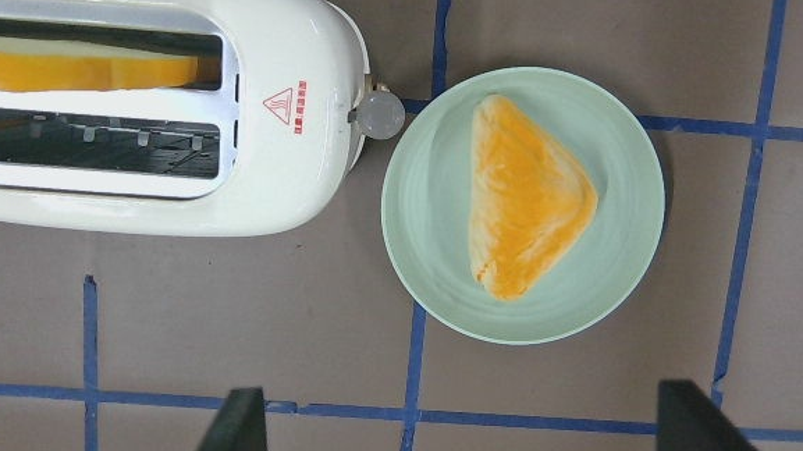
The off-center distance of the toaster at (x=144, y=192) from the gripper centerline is 5.6 in left.
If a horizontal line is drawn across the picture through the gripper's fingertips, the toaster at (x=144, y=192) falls above it.
